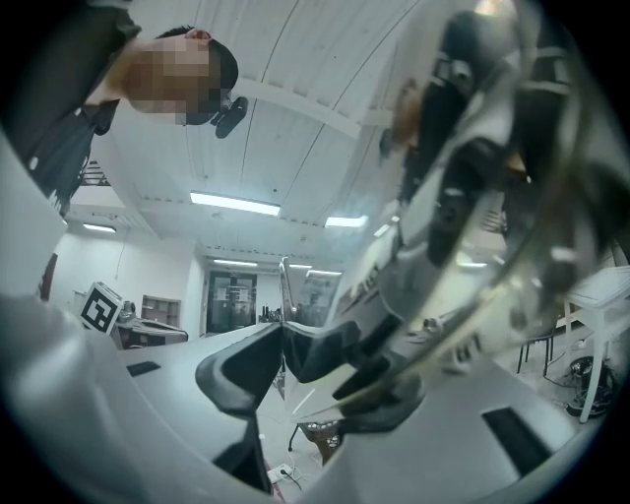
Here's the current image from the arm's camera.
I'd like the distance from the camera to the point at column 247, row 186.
201.2 cm
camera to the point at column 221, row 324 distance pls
459.3 cm
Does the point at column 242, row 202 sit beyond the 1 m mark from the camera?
Yes
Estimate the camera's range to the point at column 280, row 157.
165.1 cm
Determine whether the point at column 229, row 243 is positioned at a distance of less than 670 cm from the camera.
Yes
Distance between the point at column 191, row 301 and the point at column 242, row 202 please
299.2 cm
